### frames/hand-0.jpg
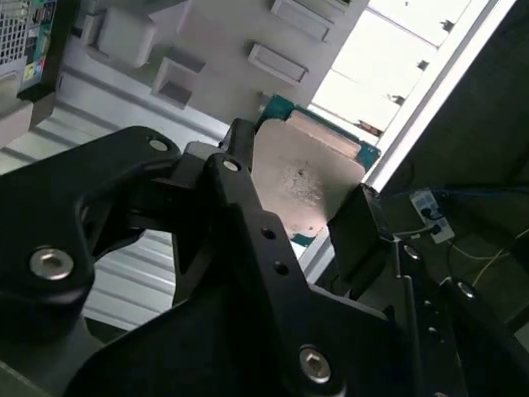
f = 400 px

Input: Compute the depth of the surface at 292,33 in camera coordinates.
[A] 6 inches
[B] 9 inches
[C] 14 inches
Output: [C] 14 inches
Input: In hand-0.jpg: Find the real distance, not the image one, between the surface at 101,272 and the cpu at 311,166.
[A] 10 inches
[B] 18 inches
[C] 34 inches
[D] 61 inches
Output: [B] 18 inches
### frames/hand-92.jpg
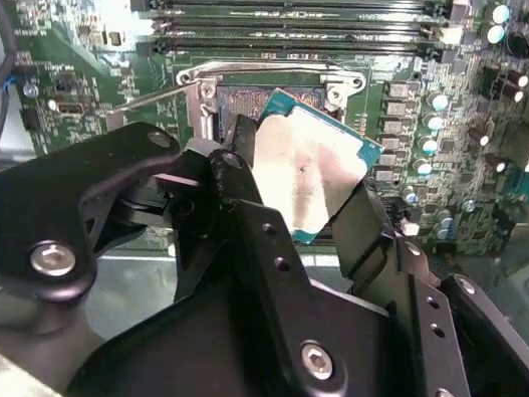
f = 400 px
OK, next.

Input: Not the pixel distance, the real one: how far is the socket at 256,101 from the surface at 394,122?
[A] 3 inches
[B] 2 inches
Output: [A] 3 inches
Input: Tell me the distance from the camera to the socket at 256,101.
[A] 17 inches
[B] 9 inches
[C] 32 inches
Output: [B] 9 inches
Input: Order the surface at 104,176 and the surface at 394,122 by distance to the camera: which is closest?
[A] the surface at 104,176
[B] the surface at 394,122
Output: [A] the surface at 104,176
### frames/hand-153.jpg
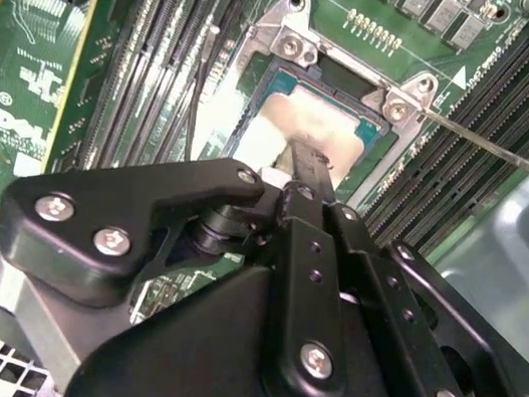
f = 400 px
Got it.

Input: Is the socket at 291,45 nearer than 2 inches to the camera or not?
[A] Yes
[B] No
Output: [B] No
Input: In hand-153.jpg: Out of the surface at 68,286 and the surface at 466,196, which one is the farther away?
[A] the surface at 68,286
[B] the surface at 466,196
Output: [B] the surface at 466,196
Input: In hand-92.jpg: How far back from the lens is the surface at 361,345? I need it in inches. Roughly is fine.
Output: 3 inches.
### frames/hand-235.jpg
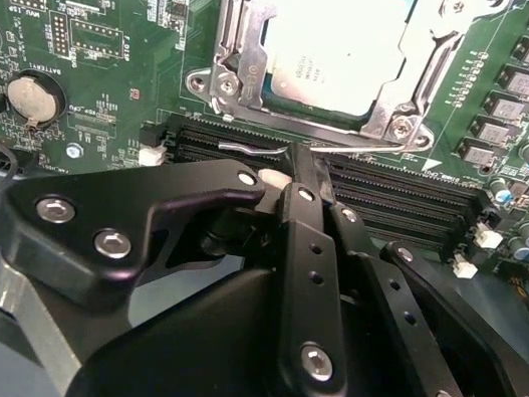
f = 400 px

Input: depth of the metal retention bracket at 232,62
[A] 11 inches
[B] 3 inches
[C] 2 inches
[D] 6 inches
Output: [D] 6 inches
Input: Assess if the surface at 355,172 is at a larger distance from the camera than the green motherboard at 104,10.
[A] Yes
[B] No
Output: [A] Yes
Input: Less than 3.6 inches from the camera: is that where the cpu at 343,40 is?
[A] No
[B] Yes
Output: [A] No
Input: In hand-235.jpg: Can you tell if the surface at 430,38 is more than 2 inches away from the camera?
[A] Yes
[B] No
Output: [A] Yes
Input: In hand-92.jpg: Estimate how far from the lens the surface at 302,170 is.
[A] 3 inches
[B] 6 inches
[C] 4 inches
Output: [B] 6 inches
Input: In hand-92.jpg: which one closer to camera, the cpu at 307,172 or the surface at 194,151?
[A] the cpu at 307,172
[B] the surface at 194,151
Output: [B] the surface at 194,151
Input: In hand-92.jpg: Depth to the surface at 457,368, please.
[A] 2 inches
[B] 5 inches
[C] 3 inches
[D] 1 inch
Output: [C] 3 inches
